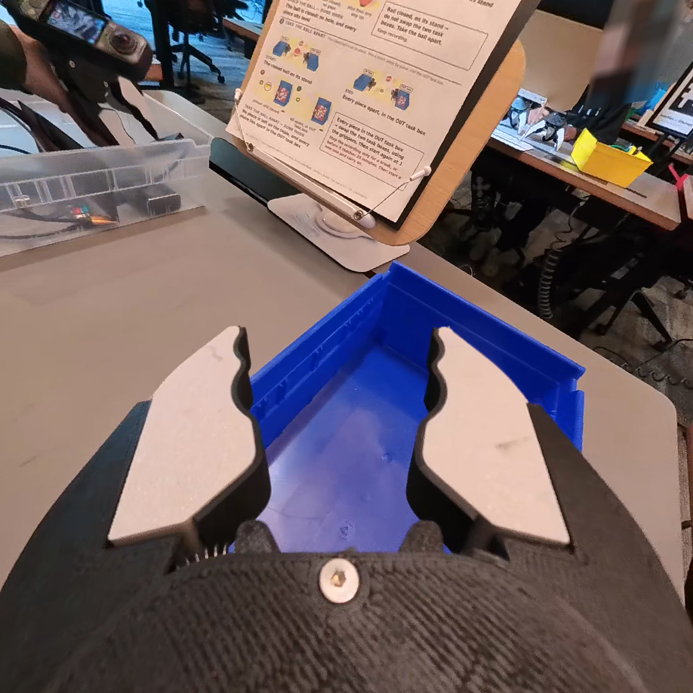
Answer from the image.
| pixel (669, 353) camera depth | 2.046 meters |
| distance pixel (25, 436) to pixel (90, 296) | 0.160 meters |
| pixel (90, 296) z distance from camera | 0.348 meters |
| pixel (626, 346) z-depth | 1.962 meters |
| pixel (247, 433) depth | 0.079 meters |
